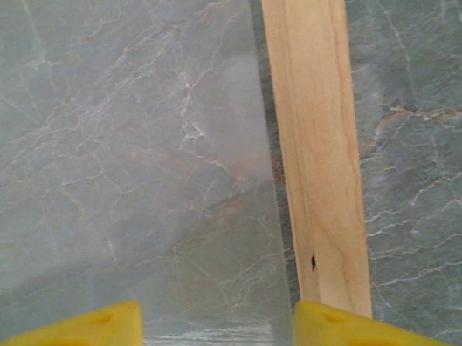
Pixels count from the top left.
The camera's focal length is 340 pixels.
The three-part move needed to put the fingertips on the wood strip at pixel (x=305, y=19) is 0.023 meters right, 0.074 meters up and 0.032 meters forward.
